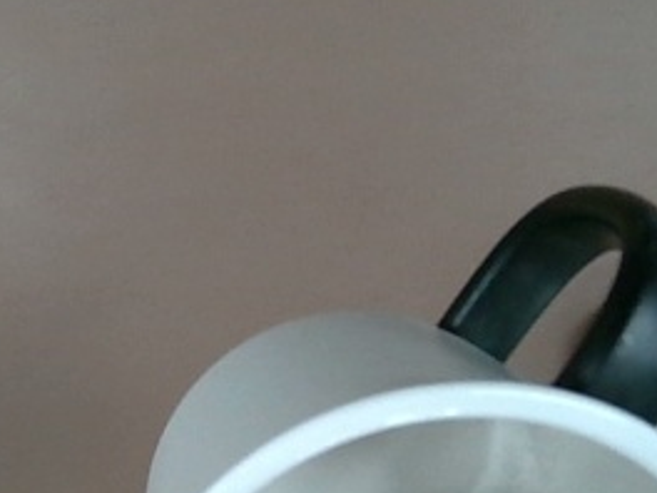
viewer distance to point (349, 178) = 51.5 centimeters
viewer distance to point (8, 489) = 51.6 centimeters
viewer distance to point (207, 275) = 51.5 centimeters
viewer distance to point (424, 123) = 51.6 centimeters
